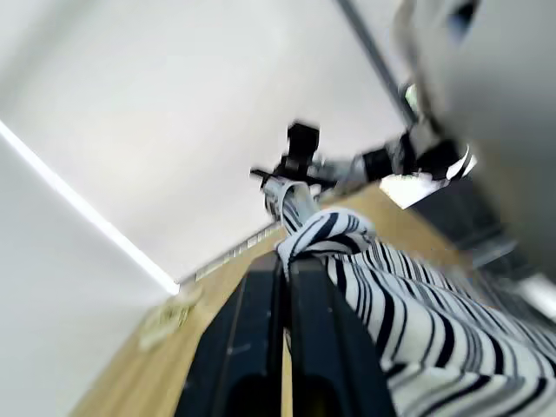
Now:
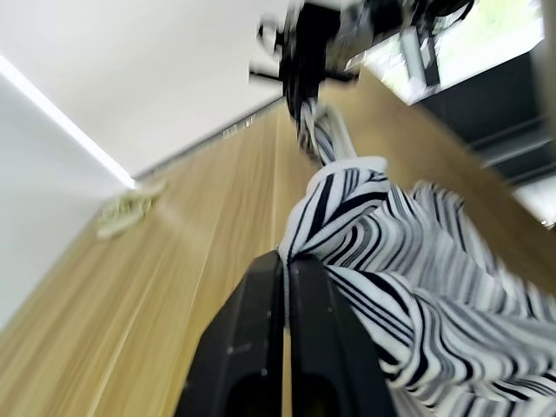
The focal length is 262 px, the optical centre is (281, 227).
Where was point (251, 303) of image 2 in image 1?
on the gripper
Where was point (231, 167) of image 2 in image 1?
hidden
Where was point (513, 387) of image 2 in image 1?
out of view
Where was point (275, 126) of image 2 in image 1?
hidden
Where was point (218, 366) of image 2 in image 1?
on the gripper
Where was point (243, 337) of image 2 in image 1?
on the gripper
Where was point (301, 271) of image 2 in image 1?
on the gripper
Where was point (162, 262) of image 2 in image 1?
hidden
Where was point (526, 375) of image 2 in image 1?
out of view
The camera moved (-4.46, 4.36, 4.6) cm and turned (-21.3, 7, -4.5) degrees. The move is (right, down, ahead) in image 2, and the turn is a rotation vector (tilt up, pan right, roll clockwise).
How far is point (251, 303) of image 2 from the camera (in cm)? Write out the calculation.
Match in image 1: it moves with the camera, so can't triangulate
Depth by eye ≈ 6.8 cm
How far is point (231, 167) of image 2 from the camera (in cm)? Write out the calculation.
Match in image 1: hidden, so can't triangulate
Depth by eye ≈ 67.5 cm
